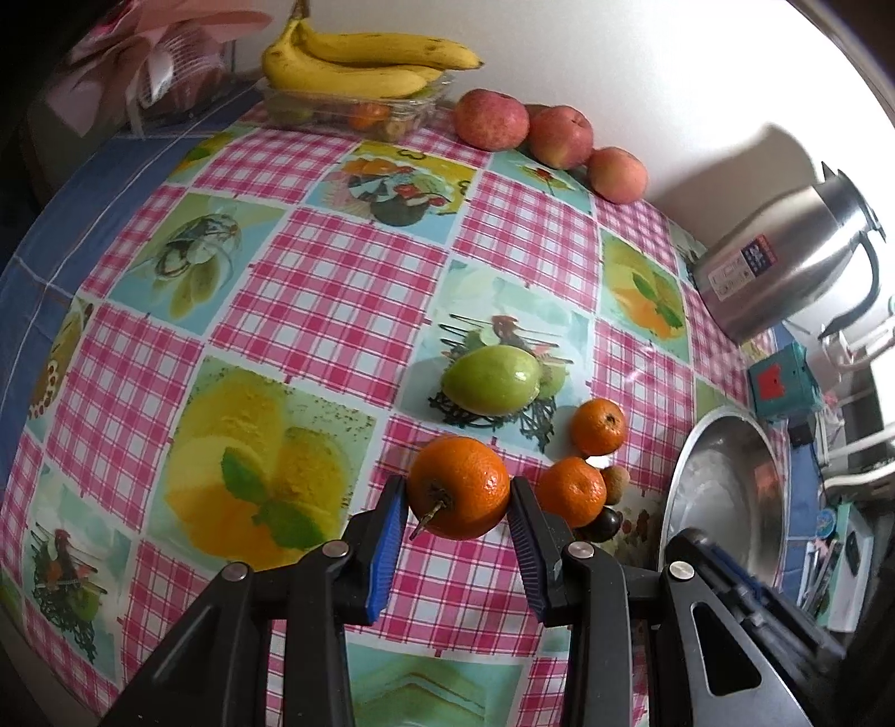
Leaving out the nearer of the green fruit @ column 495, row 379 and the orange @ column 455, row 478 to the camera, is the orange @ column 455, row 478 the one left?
No.
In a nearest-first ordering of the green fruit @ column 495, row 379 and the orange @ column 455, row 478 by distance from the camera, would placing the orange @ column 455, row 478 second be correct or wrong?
Wrong.
